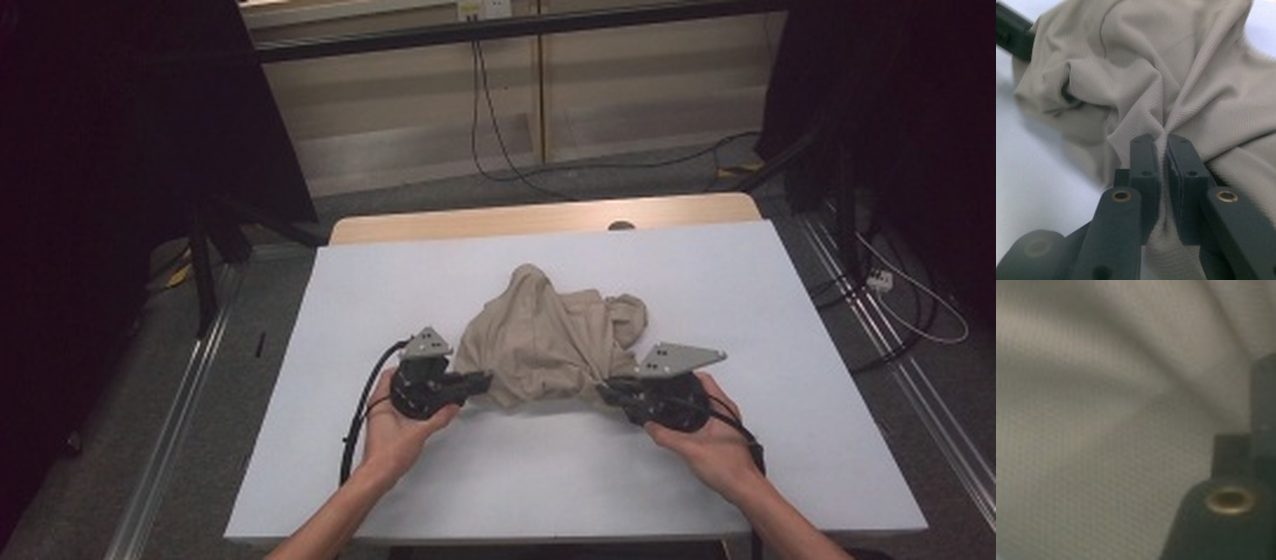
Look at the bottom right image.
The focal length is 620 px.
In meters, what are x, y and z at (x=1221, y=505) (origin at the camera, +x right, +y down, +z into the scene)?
(0.010, 0.010, 0.074)

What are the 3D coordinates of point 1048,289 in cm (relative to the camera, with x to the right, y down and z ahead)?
(-1.5, -2.4, 11.4)

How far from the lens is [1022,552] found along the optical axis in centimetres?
10.5

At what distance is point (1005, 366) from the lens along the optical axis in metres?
0.112

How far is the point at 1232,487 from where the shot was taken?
0.075 meters

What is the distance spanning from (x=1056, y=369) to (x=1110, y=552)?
3.3cm

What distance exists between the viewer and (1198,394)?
0.112 m

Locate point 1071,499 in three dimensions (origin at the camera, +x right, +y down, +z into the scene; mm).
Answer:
(-10, 13, 107)

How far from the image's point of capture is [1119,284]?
109 mm

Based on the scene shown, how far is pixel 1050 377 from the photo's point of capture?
112 mm

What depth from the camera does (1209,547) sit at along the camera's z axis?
0.216 feet

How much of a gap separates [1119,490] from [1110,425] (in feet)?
0.040

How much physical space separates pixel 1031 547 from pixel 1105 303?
4.2cm

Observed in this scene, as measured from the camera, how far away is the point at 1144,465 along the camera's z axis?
4.37 inches

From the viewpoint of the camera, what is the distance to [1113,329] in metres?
0.114
